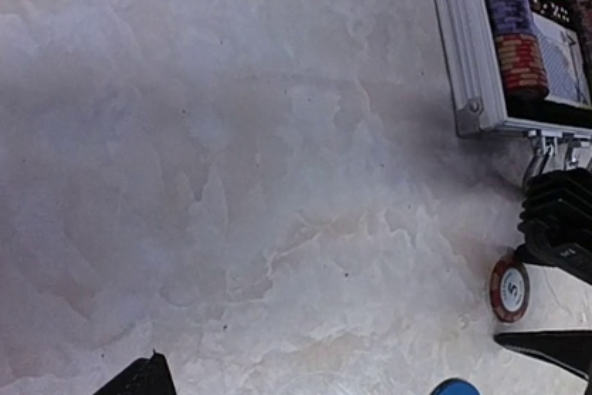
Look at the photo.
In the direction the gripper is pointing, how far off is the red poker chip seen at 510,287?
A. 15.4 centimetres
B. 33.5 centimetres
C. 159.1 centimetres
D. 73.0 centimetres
A.
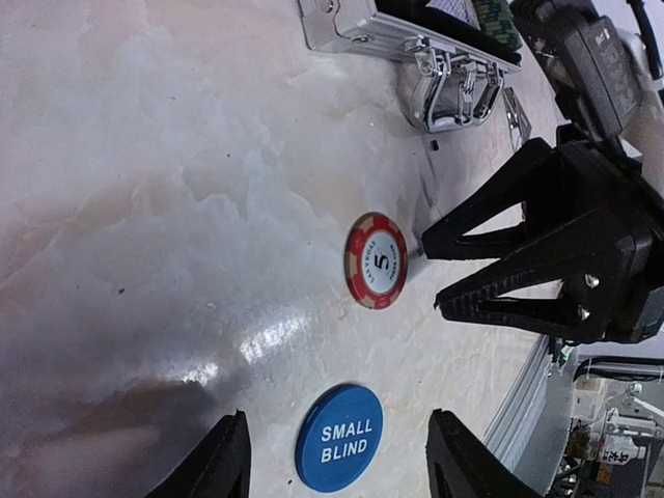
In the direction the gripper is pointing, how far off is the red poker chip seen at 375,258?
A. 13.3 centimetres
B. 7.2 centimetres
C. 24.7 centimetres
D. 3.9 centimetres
B.
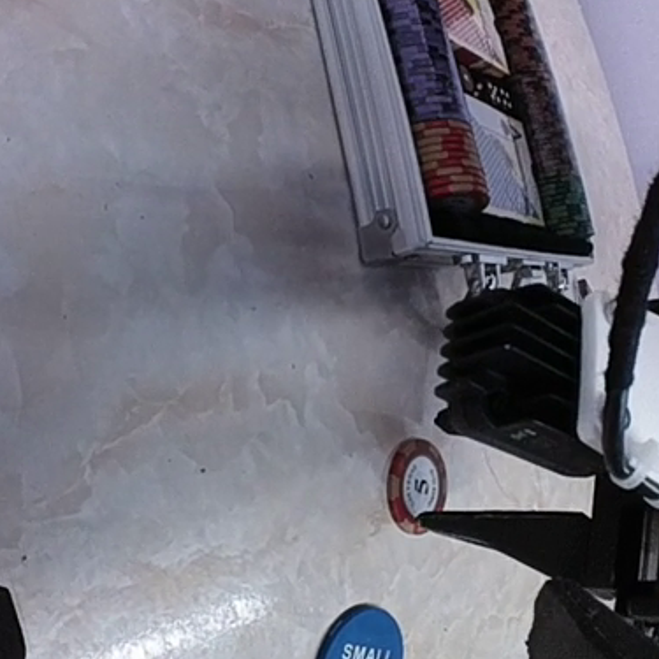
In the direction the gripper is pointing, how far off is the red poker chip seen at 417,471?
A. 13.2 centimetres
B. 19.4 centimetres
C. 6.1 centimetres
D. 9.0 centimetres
A.
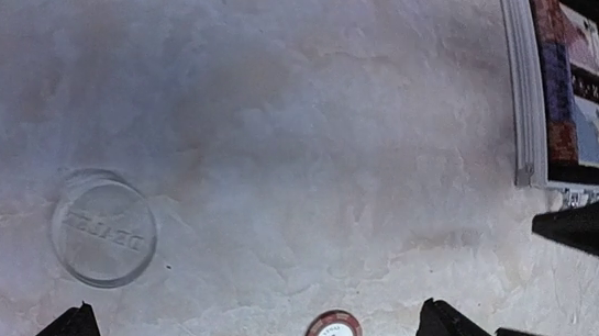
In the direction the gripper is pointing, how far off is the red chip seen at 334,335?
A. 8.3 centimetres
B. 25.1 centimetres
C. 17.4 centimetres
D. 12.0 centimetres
A.
